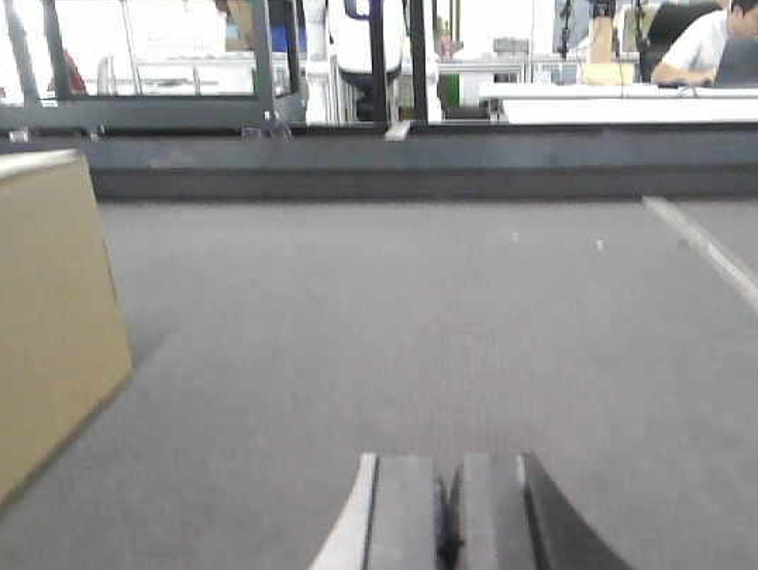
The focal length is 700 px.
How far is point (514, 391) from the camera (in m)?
0.47
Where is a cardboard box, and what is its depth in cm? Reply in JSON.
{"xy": [61, 359], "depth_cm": 41.7}
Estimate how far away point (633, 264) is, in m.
0.71
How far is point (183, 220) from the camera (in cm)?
89.9
